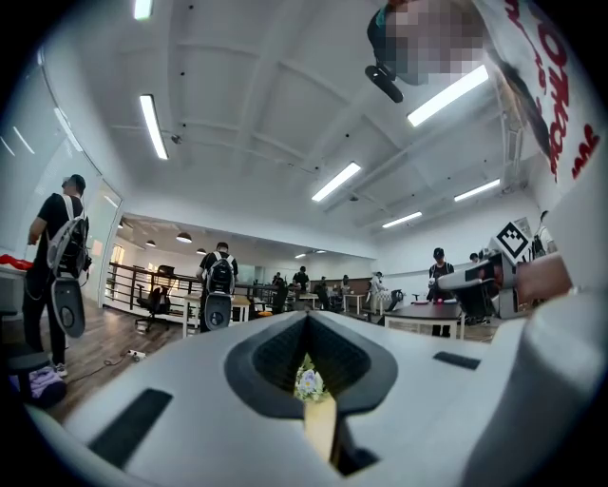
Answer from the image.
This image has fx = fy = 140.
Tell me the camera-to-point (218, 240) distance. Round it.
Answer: Approximately 569 centimeters
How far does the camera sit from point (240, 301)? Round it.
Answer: Approximately 211 centimeters
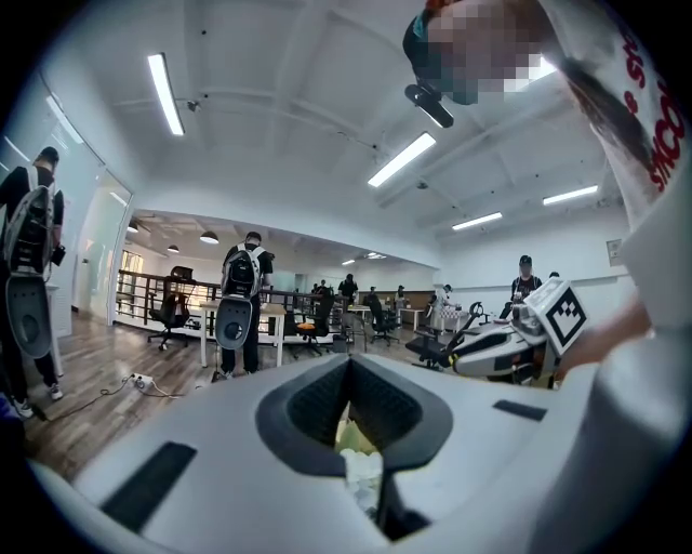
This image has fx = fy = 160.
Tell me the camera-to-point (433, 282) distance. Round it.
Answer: Approximately 541 centimeters
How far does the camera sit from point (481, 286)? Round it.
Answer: Approximately 401 centimeters
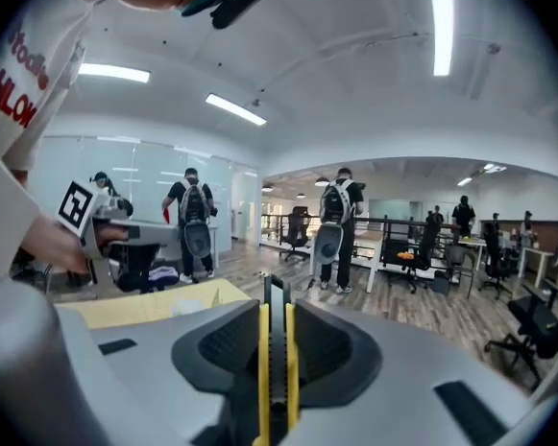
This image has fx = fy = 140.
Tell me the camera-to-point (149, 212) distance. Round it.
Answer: Approximately 227 centimeters
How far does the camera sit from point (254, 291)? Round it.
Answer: Approximately 171 centimeters
